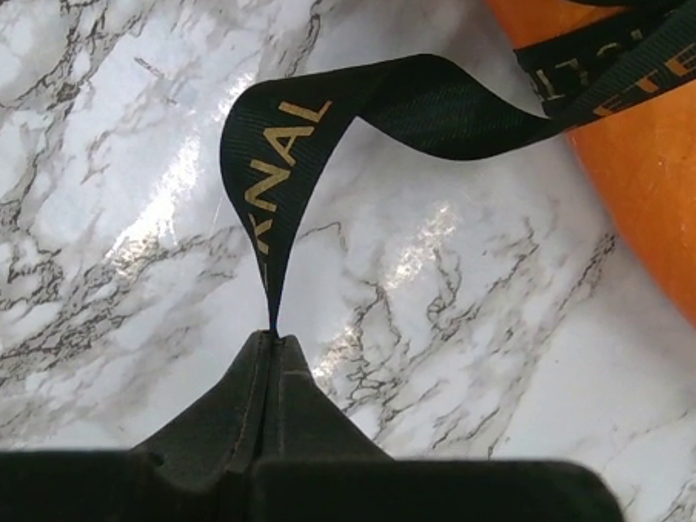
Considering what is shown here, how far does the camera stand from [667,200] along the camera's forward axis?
168 millimetres

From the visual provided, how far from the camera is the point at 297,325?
0.713 ft

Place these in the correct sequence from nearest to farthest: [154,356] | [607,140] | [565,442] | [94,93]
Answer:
[607,140] < [94,93] < [154,356] < [565,442]

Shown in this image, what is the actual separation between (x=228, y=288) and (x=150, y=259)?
1.15 inches

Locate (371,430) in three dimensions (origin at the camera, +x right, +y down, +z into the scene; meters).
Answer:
(0.009, 0.065, 0.233)

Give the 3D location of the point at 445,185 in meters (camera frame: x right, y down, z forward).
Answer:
(0.032, -0.025, 0.206)

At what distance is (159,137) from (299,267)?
0.064 m

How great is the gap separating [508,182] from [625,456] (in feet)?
0.405

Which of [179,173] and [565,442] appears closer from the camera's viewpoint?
[179,173]

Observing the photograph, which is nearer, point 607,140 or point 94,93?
point 607,140

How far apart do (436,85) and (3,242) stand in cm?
15.3

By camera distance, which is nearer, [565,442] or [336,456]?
[336,456]

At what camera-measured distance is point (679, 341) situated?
0.231 metres

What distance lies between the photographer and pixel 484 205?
20.9cm

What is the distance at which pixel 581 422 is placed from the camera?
9.39 inches

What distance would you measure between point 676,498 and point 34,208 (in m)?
0.272

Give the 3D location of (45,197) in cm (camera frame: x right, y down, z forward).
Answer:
(-10.2, -2.1, 19.6)

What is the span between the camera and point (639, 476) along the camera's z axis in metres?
0.248

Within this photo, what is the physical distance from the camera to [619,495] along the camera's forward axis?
0.250 m

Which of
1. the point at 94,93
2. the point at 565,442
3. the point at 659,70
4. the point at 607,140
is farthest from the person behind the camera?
the point at 565,442

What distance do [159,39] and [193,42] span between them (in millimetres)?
11

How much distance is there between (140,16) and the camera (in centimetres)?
18.3

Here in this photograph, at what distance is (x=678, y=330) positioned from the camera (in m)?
0.230
